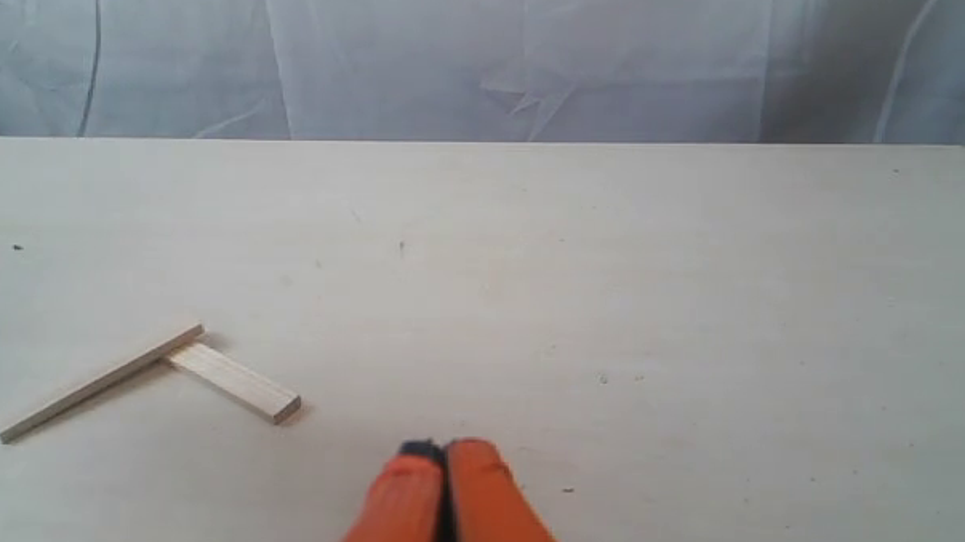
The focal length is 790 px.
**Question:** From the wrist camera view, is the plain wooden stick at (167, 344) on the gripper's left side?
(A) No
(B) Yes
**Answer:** B

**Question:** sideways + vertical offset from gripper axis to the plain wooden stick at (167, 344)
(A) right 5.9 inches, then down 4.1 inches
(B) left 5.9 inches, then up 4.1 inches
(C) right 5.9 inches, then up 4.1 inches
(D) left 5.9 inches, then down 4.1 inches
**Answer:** D

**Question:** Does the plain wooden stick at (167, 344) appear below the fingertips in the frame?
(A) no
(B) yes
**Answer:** A

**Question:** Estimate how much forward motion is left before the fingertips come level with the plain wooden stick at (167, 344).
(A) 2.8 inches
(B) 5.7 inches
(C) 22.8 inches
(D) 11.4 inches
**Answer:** D

